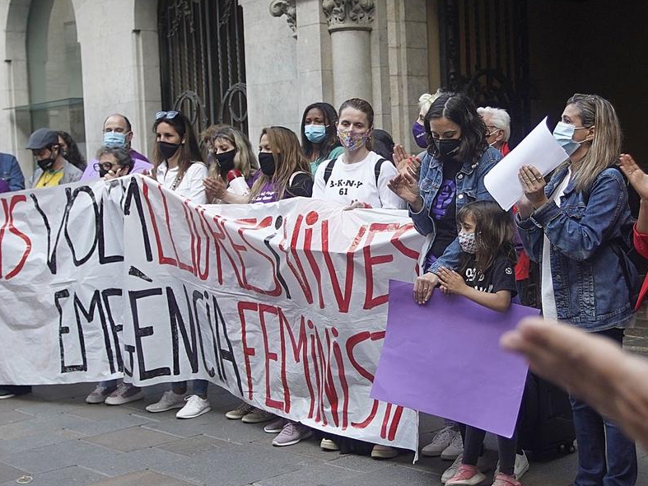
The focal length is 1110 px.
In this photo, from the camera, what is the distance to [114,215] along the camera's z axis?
24.8 ft

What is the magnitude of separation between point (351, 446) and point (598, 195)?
219cm

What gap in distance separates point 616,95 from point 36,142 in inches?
438

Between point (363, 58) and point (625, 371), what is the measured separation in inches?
375

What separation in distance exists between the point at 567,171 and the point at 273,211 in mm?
2166

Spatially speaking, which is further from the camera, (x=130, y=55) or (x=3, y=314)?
(x=130, y=55)

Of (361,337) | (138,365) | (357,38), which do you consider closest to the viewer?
(361,337)

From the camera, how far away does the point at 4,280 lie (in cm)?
812

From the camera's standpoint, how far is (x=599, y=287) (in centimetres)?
467

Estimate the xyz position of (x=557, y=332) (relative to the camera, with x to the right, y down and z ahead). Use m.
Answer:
(0.23, 0.09, 1.07)

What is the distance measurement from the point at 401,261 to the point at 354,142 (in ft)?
3.54

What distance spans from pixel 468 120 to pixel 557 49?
42.6ft

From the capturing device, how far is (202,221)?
22.4 feet

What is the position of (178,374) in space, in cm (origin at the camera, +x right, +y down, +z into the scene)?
(-91, 84, 725)

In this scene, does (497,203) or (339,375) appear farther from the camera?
(339,375)

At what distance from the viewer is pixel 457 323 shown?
526 cm

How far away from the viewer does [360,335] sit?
19.5 feet

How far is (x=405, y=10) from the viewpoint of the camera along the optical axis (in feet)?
34.1

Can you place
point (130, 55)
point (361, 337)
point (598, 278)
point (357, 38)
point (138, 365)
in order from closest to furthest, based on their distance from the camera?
point (598, 278) < point (361, 337) < point (138, 365) < point (357, 38) < point (130, 55)

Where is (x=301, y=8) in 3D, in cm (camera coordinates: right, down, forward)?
(-19, -221, 1062)

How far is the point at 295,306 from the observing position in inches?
248

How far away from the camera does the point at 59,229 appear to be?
7.86m
